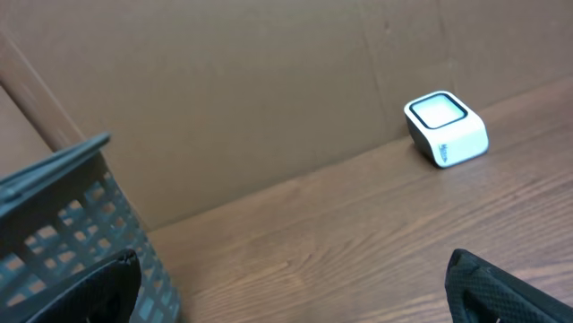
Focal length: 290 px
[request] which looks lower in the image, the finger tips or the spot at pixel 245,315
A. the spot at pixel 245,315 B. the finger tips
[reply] A
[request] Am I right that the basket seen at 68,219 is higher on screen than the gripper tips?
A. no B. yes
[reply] B
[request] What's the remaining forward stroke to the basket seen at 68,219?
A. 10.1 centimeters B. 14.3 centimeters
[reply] B
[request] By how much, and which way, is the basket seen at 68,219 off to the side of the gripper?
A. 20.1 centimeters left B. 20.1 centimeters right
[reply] A
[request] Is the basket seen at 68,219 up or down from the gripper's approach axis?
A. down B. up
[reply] A
